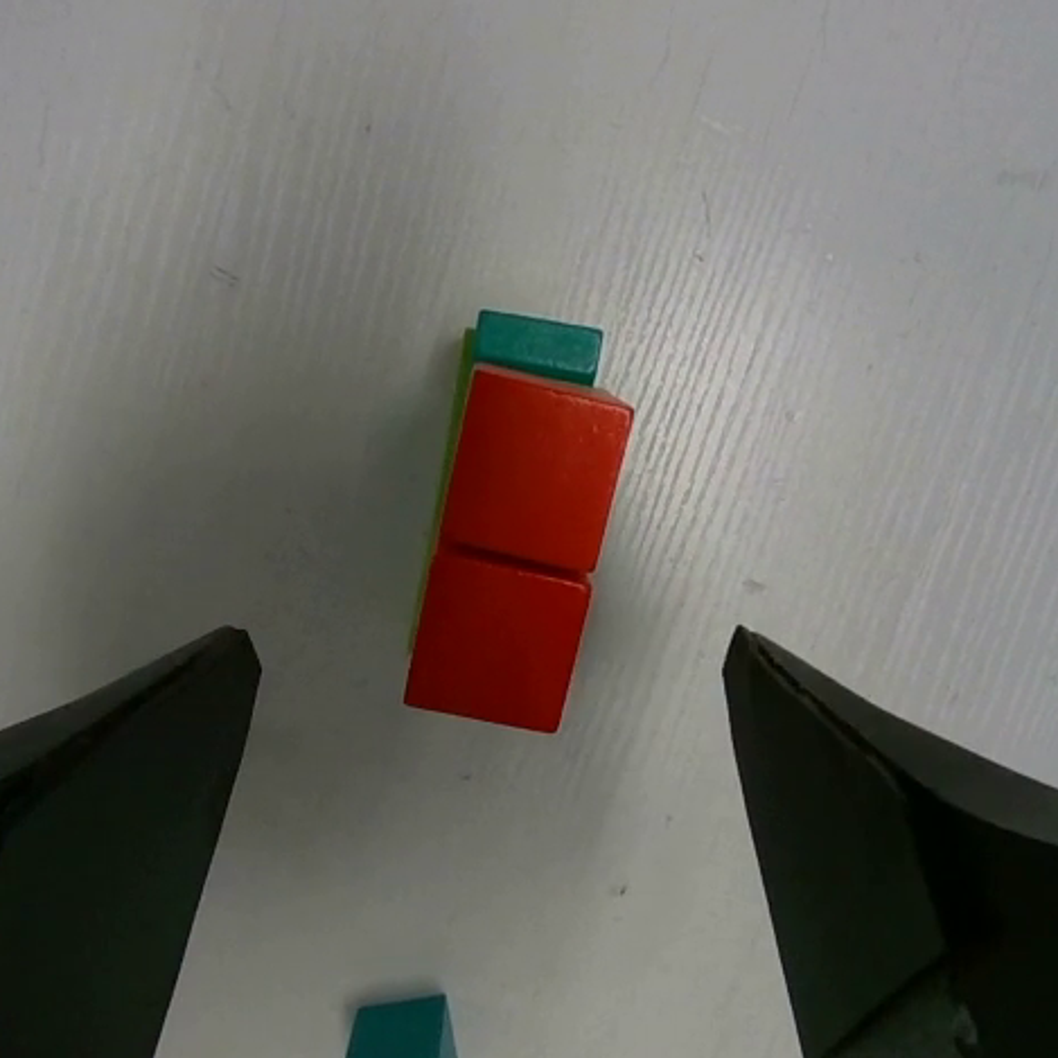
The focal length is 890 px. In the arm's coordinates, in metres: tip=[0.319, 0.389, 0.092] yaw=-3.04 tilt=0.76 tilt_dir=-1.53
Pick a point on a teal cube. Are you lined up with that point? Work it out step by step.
Teal cube: pixel (402, 1043)
Going straight down, the gripper lands at: (488, 653)
Error right in the picture ≈ -0.021 m
Error up in the picture ≈ -0.118 m
Picture right, in the arm's axes = (cos(yaw), sin(yaw)) = (cos(-3.04), sin(-3.04)) = (-0.995, -0.101)
Picture up, in the arm's axes = (-sin(yaw), cos(yaw)) = (0.101, -0.995)
Move = error right × picture right + error up × picture up = -0.021 × (-0.995, -0.101) + (-0.118) × (0.101, -0.995) = (0.009, 0.120) m
New position = tip + move = (0.319, 0.389) + (0.009, 0.120) = (0.328, 0.509) m
Distance to move = √(0.009² + 0.120²) = 0.120 m
Lined up (within 0.02 m)? 0.120 ≥ 0.02, so no
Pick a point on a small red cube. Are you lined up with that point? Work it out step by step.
Small red cube: pixel (504, 621)
Going straight down, the gripper lands at: (488, 653)
Error right in the picture ≈ 0.002 m
Error up in the picture ≈ 0.009 m
Picture right, in the arm's axes = (cos(yaw), sin(yaw)) = (cos(-3.04), sin(-3.04)) = (-0.995, -0.101)
Picture up, in the arm's axes = (-sin(yaw), cos(yaw)) = (0.101, -0.995)
Move = error right × picture right + error up × picture up = 0.002 × (-0.995, -0.101) + 0.009 × (0.101, -0.995) = (-0.001, -0.009) m
New position = tip + move = (0.319, 0.389) + (-0.001, -0.009) = (0.318, 0.380) m
Distance to move = √((-0.001)² + (-0.009)²) = 0.009 m
Lined up (within 0.02 m)? 0.009 < 0.02, so yes
